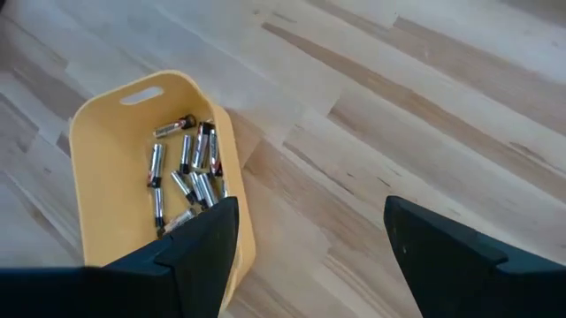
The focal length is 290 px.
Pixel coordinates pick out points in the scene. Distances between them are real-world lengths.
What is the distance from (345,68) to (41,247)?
0.45 m

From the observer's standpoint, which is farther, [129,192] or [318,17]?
[129,192]

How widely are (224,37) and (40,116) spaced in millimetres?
296

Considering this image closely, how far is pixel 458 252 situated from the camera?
67mm

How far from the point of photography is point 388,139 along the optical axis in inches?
10.31

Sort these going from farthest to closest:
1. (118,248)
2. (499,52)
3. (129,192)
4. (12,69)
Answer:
1. (12,69)
2. (129,192)
3. (118,248)
4. (499,52)

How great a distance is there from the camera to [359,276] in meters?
0.26

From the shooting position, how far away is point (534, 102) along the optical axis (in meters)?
0.23

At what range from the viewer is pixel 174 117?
319 millimetres

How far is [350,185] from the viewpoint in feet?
0.88

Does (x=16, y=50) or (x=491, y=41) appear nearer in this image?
(x=491, y=41)

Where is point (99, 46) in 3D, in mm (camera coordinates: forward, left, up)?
(372, 244, 149)

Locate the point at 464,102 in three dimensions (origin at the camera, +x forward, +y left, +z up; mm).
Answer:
(245, -153, 50)

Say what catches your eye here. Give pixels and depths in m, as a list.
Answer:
- table (309, 238): 0.278 m

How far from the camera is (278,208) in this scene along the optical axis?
0.948 ft

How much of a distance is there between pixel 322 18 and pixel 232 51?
0.10 meters

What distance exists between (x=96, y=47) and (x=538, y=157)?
49.6 centimetres

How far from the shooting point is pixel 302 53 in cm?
29.0
